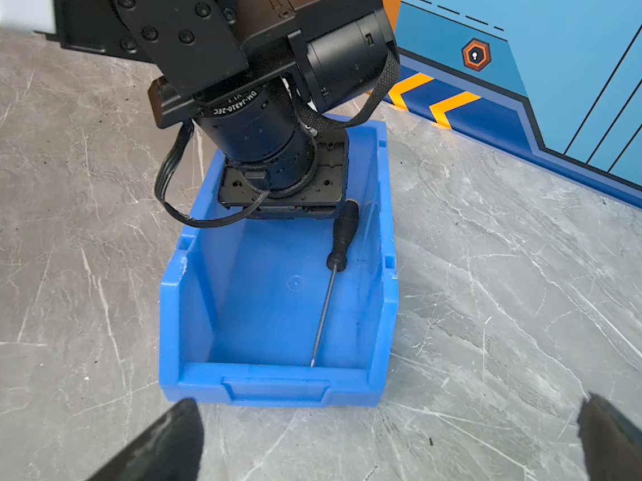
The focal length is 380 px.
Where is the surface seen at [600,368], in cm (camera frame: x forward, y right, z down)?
(35.4, 28.4, 12.3)

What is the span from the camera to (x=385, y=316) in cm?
26.3

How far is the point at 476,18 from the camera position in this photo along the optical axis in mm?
493

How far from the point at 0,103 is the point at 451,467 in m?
0.635

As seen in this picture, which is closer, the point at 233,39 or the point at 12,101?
the point at 233,39

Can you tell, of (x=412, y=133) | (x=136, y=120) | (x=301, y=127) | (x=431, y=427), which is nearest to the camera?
(x=301, y=127)

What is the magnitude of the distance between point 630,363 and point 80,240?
567mm

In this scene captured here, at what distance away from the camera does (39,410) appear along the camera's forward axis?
0.331 meters

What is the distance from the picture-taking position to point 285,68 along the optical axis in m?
0.209

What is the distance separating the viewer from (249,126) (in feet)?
0.727

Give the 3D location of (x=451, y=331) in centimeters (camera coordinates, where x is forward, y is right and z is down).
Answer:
(37.5, 13.3, 8.5)

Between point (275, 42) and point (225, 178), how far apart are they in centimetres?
14.4

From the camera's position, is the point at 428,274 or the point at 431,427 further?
the point at 428,274

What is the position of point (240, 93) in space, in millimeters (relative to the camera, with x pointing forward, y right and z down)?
(208, -41, -74)

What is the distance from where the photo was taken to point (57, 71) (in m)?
0.589

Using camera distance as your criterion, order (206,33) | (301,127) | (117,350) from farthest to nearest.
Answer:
1. (117,350)
2. (301,127)
3. (206,33)

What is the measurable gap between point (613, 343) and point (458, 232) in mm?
201

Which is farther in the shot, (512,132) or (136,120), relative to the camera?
(512,132)

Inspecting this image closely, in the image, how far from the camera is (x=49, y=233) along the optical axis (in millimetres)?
422

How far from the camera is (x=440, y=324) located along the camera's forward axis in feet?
1.243

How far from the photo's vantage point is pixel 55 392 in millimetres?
338

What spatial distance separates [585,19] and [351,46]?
0.428 metres

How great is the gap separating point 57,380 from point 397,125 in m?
0.479
